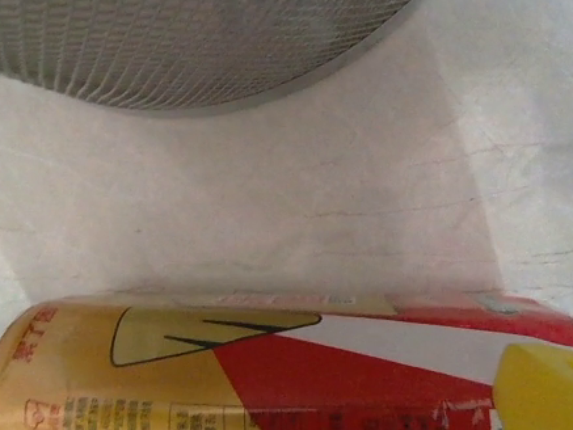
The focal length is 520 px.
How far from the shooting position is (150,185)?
17.6 cm

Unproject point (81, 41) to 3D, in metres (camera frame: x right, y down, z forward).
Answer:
(-0.039, -0.033, 0.093)

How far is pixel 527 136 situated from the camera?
16.3 centimetres

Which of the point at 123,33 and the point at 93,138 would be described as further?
the point at 93,138

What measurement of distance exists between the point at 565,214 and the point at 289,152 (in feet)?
0.28

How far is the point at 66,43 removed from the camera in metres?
0.09

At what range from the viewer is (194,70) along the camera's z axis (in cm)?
12.2

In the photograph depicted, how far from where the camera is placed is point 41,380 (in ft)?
0.38

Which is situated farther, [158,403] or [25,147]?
[25,147]

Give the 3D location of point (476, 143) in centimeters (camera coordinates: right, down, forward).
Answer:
(5.8, -2.2, 16.5)

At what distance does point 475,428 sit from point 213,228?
0.10 meters

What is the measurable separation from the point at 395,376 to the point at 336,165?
0.258ft

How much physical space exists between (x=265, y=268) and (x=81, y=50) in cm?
9.6

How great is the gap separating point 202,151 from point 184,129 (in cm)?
1.0

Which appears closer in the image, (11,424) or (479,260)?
(11,424)

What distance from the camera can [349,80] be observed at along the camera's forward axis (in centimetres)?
16.9

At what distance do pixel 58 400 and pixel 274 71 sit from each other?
0.328ft

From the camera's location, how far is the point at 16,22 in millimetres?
81

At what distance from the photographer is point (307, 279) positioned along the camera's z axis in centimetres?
17.0

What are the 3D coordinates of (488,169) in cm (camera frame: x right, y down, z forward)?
(6.1, -1.4, 16.4)

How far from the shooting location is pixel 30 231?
18.1 centimetres
